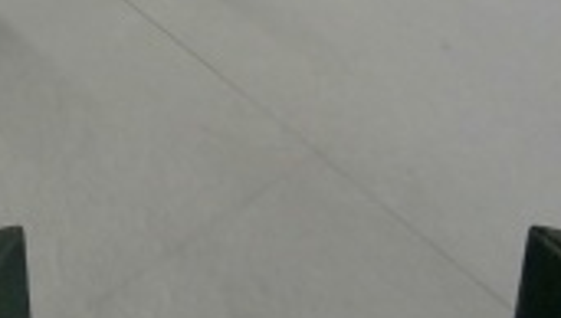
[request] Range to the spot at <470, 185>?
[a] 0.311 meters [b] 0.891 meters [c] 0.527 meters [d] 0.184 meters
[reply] [d]
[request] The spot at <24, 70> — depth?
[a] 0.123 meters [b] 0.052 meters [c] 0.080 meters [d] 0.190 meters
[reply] [d]
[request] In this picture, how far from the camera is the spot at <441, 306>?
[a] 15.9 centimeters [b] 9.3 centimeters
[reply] [a]
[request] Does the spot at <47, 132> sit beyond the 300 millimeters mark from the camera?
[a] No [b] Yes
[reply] [a]
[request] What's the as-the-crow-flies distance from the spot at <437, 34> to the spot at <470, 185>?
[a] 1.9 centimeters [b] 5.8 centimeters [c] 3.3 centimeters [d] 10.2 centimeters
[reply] [b]
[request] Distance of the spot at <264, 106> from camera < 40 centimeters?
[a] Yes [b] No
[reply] [a]
